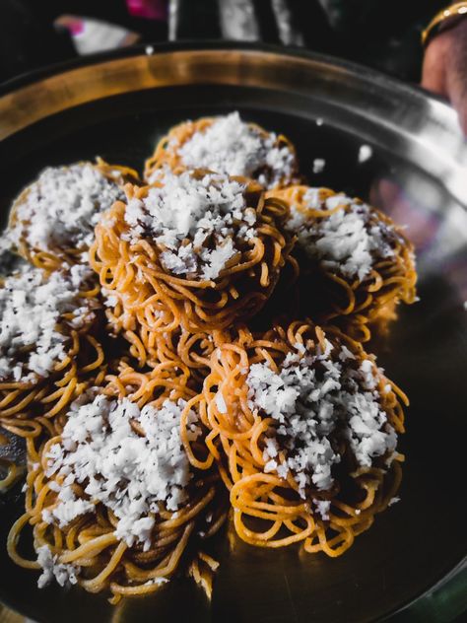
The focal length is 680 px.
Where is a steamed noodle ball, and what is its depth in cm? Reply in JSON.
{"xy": [122, 492], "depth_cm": 20.8}
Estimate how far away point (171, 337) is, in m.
0.24
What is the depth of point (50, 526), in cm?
21.6
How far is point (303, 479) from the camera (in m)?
0.21
